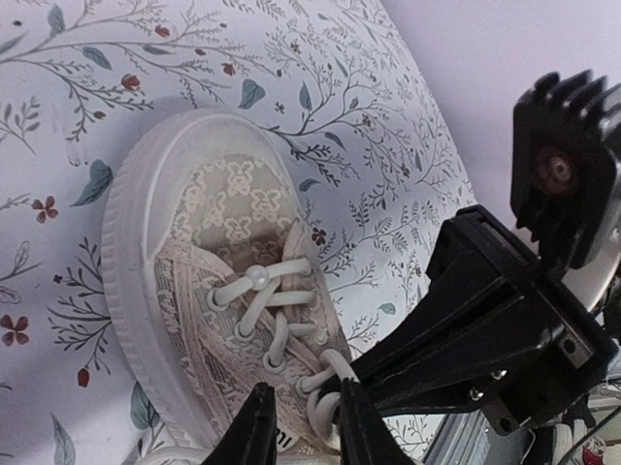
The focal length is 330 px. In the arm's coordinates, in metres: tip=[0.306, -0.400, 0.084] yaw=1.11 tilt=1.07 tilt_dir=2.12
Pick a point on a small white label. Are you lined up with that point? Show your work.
Small white label: pixel (287, 438)
Going straight down, the gripper lands at: (197, 376)
Gap right in the picture ≈ 0.006 m
Gap up in the picture ≈ -0.018 m
Picture right, in the arm's axes = (cos(yaw), sin(yaw)) = (cos(1.11), sin(1.11)) = (0.445, 0.896)
Picture up, in the arm's axes = (-sin(yaw), cos(yaw)) = (-0.896, 0.445)
Move = gap right * picture right + gap up * picture up = 0.006 * (0.445, 0.896) + (-0.018) * (-0.896, 0.445) = (0.019, -0.003) m
New position = tip + move = (0.306, -0.400) + (0.019, -0.003) = (0.325, -0.403) m
Distance to move = sqrt(0.019^2 + (-0.003)^2) = 0.019 m
Lined up (within 0.02 m)? 0.019 < 0.02, so yes
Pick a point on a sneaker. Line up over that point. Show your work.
Sneaker: pixel (218, 299)
Going straight down, the gripper lands at: (197, 376)
Gap right in the picture ≈ -0.017 m (measured in the arm's xy plane; from this camera angle, the point appears right of the landing spot)
Gap up in the picture ≈ 0.032 m
Picture right, in the arm's axes = (cos(yaw), sin(yaw)) = (cos(1.11), sin(1.11)) = (0.445, 0.896)
Picture up, in the arm's axes = (-sin(yaw), cos(yaw)) = (-0.896, 0.445)
Move = gap right * picture right + gap up * picture up = -0.017 * (0.445, 0.896) + 0.032 * (-0.896, 0.445) = (-0.036, -0.001) m
New position = tip + move = (0.306, -0.400) + (-0.036, -0.001) = (0.270, -0.401) m
Distance to move = sqrt((-0.036)^2 + (-0.001)^2) = 0.036 m
Lined up before the move (within 0.02 m)? 0.036 >= 0.02, so no
